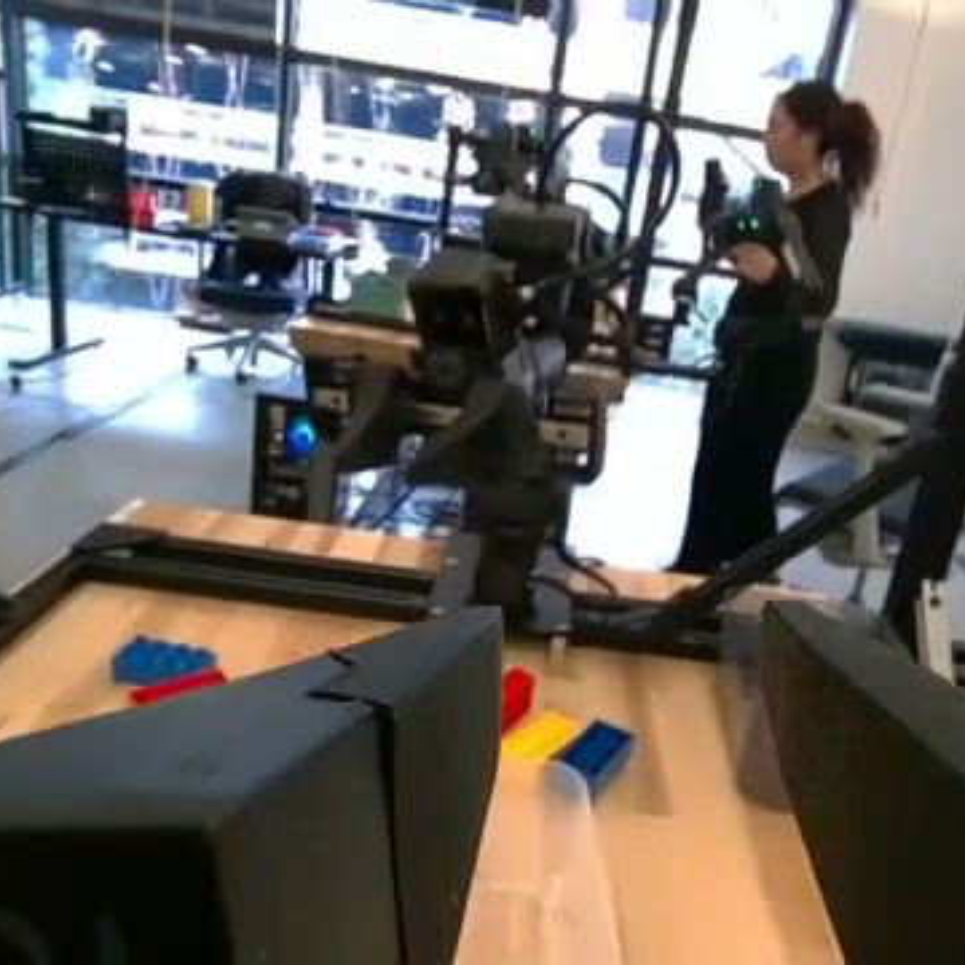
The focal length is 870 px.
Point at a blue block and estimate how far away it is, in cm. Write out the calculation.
Location: (148, 660)
Edges: (113, 660), (215, 660)
Size in pixels = 215 - 113 = 102 px
True size: about 7.2 cm
Distance from the camera = focal length * true size / size in pixels = 870 * 7.2 / 102 = 61.4 cm
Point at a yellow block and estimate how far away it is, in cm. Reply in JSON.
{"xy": [548, 733], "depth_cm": 62.7}
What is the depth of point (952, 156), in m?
4.005
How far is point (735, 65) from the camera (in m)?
4.095
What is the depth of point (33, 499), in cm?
280.8
